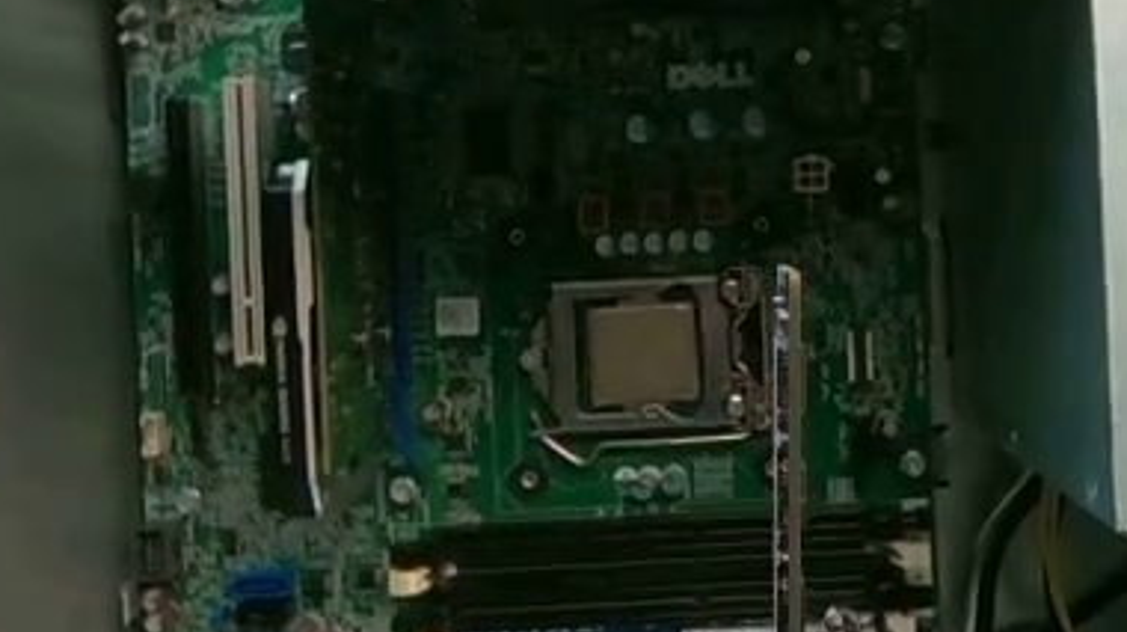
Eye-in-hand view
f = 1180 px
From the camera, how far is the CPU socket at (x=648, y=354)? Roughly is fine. 36cm.
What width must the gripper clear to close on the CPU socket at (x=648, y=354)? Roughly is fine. 5cm.
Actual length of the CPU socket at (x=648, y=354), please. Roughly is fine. 6cm.
